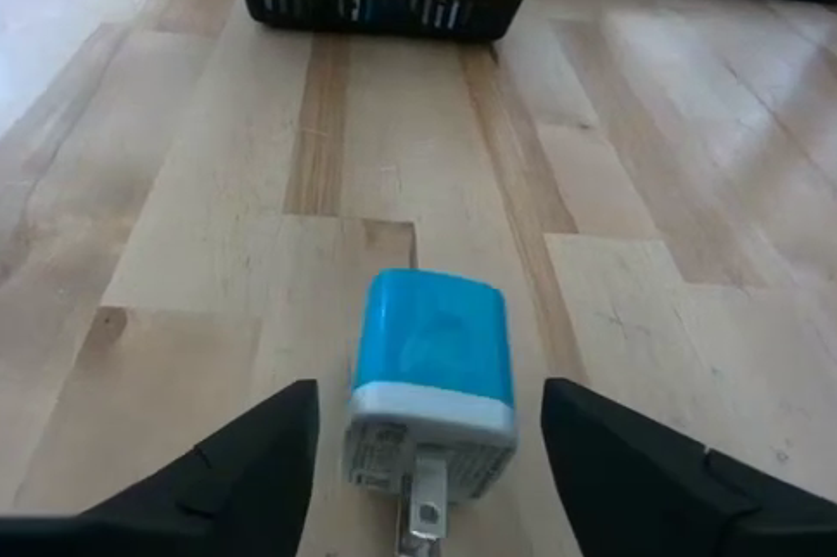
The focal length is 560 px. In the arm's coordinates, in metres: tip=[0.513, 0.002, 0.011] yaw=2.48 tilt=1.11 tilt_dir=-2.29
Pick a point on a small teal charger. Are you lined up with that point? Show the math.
Small teal charger: at (428, 400)
Spot straight below the gripper: (435, 398)
Gap right in the image ≈ -0.004 m
Gap up in the image ≈ -0.005 m
Image right, in the arm's axes = (cos(yaw), sin(yaw)) = (cos(2.48), sin(2.48)) = (-0.789, 0.614)
Image up, in the arm's axes = (-sin(yaw), cos(yaw)) = (-0.614, -0.789)
Move = gap right × image right + gap up × image up = -0.004 × (-0.789, 0.614) + (-0.005) × (-0.614, -0.789) = (0.006, 0.001) m
New position = tip + move = (0.513, 0.002) + (0.006, 0.001) = (0.519, 0.003) m
Distance to move = √(0.006² + 0.001²) = 0.006 m
Lined up (within 0.02 m)? 0.006 < 0.02, so yes
